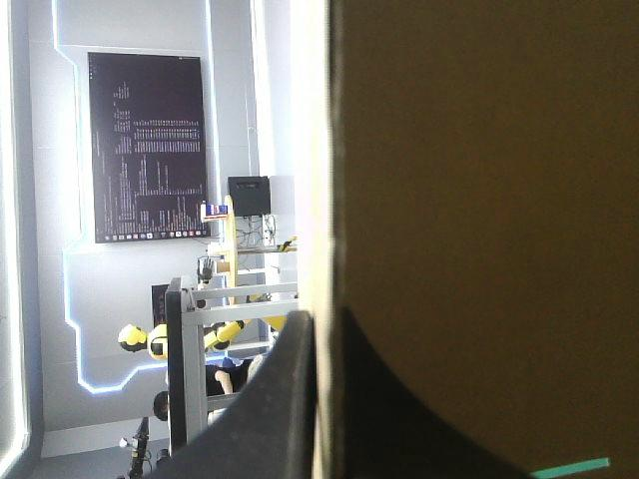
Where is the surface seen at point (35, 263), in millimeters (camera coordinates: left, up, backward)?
(2798, -492, -4988)

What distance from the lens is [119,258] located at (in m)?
5.206

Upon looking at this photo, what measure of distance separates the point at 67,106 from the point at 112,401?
3101mm

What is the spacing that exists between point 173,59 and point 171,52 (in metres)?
0.092

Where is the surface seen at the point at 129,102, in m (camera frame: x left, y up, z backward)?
(2.034, 1.235, -5.436)

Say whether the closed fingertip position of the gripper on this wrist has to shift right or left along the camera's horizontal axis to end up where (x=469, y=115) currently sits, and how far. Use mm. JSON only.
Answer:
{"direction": "right", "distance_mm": 31}

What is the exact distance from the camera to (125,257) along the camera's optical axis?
522.0cm

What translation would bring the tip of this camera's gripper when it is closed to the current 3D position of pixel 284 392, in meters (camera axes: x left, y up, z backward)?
(0.007, 0.003, 0.040)

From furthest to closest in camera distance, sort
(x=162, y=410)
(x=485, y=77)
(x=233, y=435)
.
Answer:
(x=162, y=410), (x=485, y=77), (x=233, y=435)

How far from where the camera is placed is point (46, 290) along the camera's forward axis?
501.0 centimetres

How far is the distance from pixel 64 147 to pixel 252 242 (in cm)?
219.7

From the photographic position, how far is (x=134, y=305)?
5.181m

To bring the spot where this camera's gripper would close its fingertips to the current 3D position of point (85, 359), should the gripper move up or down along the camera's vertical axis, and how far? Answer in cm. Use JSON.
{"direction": "down", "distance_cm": 142.8}

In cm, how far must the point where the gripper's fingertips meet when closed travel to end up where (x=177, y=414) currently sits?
209.6

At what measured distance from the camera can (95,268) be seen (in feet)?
16.870

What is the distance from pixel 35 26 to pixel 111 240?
7.977 feet

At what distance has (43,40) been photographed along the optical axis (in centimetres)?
530.7

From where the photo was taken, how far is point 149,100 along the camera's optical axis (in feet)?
18.009

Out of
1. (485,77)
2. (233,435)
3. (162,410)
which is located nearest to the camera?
(233,435)

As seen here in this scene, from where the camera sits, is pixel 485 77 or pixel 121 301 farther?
pixel 121 301

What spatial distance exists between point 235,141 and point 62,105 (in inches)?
71.77

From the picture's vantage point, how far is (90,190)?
205.02 inches

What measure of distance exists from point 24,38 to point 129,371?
11.934ft

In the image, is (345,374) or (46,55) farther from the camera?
(46,55)

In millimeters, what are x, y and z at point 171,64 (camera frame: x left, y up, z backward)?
(1622, 1698, -5591)

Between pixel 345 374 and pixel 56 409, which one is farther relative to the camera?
pixel 56 409

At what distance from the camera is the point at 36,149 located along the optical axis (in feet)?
16.892
